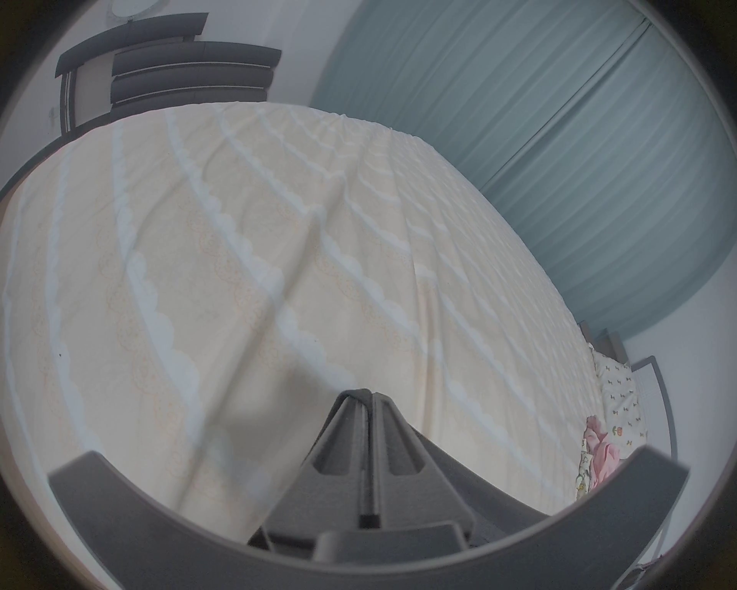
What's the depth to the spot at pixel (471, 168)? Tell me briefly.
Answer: Approximately 41.9 inches.
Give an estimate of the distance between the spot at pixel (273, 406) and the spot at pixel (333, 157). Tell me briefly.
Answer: Around 13.2 inches, point to point.
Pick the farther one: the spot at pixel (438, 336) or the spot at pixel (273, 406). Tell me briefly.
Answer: The spot at pixel (438, 336) is more distant.
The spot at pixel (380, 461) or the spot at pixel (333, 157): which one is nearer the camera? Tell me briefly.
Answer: It's the spot at pixel (380, 461).
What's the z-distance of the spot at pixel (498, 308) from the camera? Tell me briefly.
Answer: About 11.3 inches.
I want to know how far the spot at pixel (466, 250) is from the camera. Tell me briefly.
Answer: I'd say 13.1 inches.
